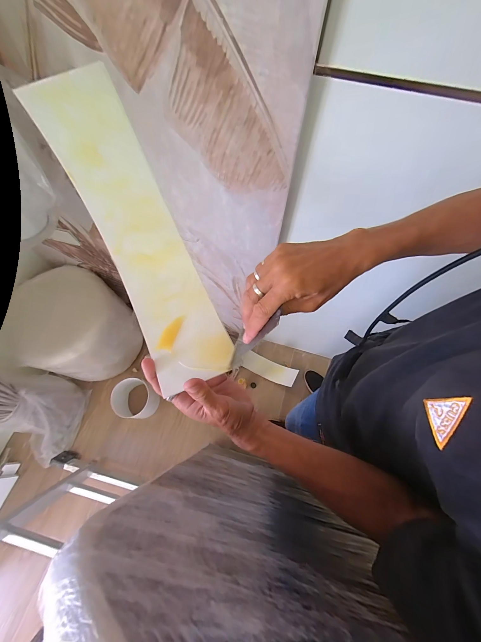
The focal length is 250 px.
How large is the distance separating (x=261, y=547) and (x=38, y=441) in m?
1.47

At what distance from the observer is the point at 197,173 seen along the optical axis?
528 mm

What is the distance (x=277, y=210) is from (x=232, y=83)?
242 mm

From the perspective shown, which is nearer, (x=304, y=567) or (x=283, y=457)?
(x=304, y=567)

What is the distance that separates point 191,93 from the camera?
1.310ft

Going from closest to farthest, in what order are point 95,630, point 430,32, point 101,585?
point 95,630
point 101,585
point 430,32

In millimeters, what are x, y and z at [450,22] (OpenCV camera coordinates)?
(241, -341, 286)

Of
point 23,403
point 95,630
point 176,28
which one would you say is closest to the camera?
point 95,630

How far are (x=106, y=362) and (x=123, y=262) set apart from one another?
960 millimetres

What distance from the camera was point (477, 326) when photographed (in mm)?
207

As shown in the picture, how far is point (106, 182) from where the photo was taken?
334 millimetres

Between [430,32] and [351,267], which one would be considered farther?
[430,32]

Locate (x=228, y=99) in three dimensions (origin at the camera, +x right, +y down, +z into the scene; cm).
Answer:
(-1.9, -34.9, 39.5)

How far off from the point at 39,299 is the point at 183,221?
0.84 m

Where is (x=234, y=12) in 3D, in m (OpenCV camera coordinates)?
(-0.008, -0.376, 0.306)

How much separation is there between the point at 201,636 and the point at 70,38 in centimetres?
68.1

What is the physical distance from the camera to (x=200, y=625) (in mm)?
150

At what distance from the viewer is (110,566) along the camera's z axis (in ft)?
0.59

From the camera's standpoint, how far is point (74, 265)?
1121mm

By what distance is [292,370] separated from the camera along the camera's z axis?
1374 mm

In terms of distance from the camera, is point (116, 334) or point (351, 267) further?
point (116, 334)

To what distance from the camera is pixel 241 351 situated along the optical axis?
0.981ft

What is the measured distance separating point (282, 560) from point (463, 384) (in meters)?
0.25
